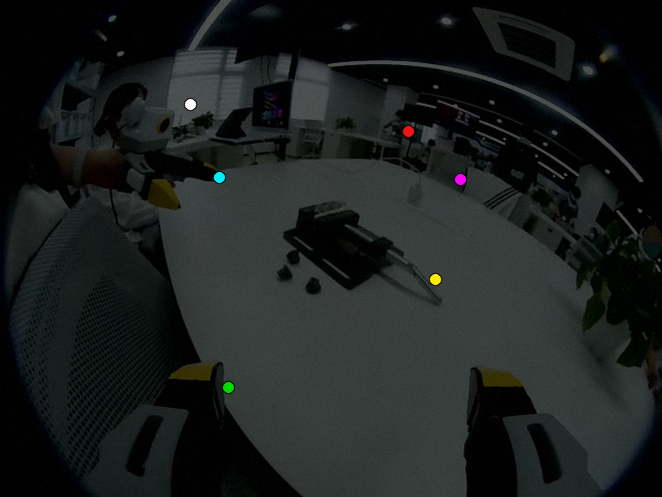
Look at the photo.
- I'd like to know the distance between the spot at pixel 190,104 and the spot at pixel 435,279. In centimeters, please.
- 444.5 centimetres
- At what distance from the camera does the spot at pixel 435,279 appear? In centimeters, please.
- 32.2 centimetres
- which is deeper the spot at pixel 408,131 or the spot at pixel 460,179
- The spot at pixel 408,131
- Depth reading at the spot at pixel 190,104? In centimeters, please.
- 234.6 centimetres
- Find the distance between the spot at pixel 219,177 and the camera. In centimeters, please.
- 30.1 centimetres
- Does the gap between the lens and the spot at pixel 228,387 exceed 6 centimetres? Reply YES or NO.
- YES
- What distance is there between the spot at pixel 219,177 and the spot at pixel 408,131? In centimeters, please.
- 433.0 centimetres
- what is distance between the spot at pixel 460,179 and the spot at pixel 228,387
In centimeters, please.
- 126.5 centimetres
